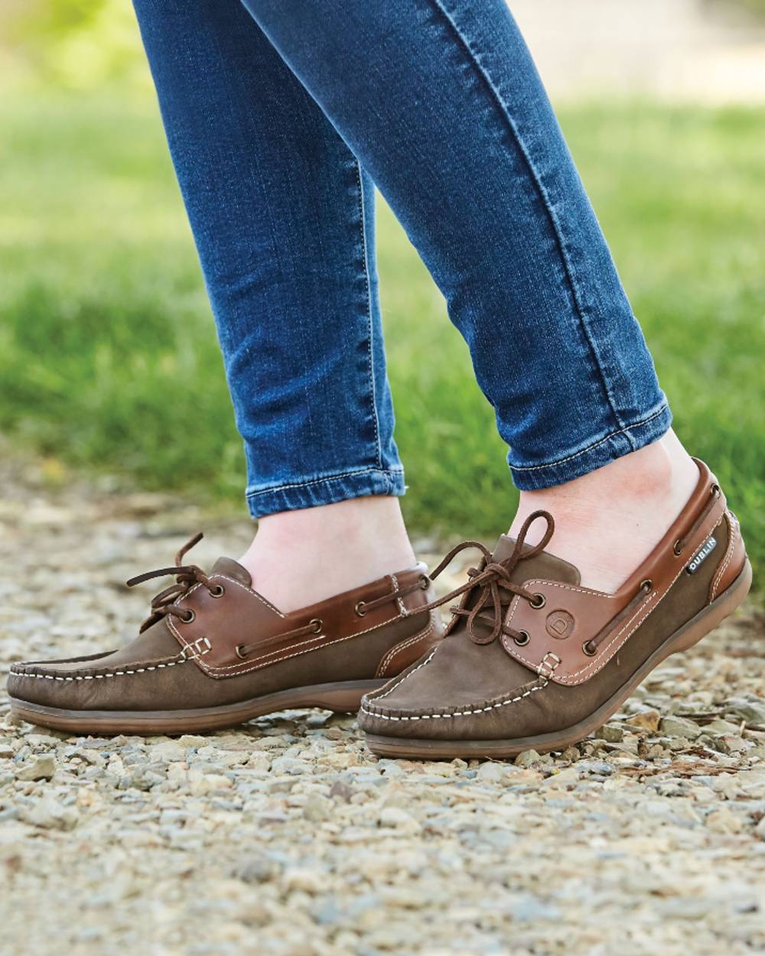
depth of the smooth leather panel near x=272, y=623: 1205 mm
depth of the laced bow knot near x=493, y=582: 1150 mm
depth of the shoe sole near x=587, y=723: 1140 mm
depth of the brown leather boat shoe near x=233, y=657: 1202 mm
